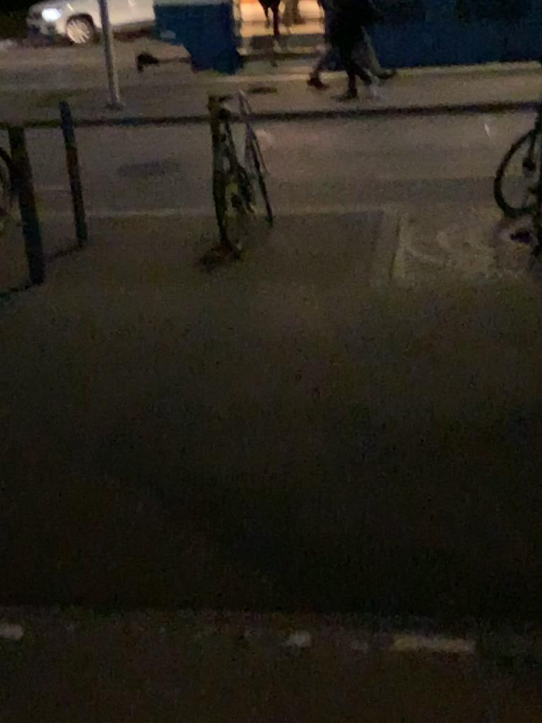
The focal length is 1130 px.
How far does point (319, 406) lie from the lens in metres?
4.47

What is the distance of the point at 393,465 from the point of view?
393 centimetres

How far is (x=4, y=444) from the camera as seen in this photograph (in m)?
4.26

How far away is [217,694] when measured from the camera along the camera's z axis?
2444 mm

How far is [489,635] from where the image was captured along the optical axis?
2.74 metres

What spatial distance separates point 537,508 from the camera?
3564 millimetres

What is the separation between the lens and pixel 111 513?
367cm

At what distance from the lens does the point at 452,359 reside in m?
4.94

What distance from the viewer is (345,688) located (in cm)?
243
